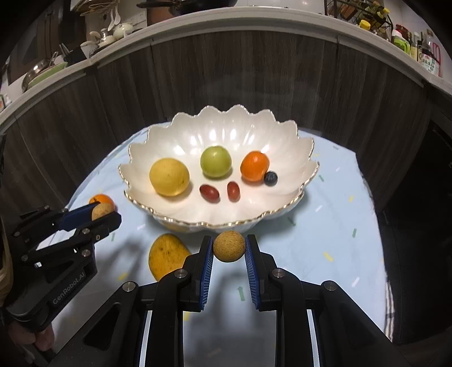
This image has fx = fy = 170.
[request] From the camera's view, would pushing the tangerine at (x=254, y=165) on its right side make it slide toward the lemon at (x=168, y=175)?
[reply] yes
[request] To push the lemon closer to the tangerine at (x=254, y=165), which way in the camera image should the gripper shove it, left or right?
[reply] right
